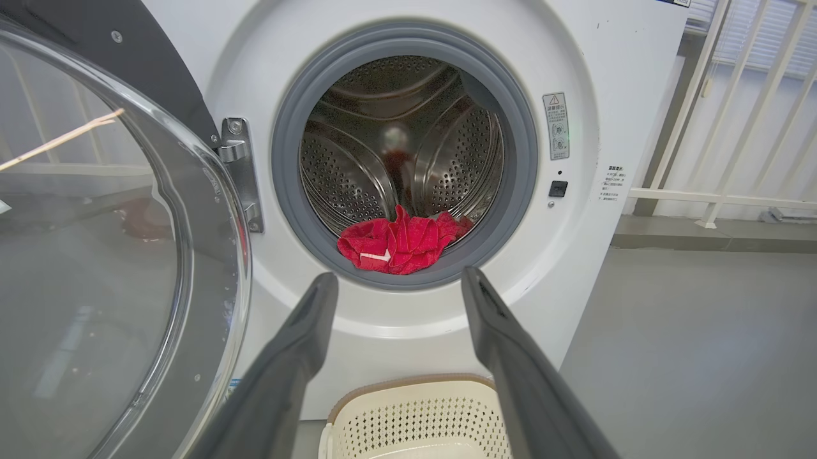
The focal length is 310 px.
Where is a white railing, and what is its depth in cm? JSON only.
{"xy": [690, 190], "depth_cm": 121.6}
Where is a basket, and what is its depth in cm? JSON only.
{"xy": [429, 416], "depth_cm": 49.4}
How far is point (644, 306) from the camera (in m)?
0.912
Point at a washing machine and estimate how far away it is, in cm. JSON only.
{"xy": [461, 107], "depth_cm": 61.0}
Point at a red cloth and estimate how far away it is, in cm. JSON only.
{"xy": [396, 247], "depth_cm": 45.5}
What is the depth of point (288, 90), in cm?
32.0
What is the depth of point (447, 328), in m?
0.456
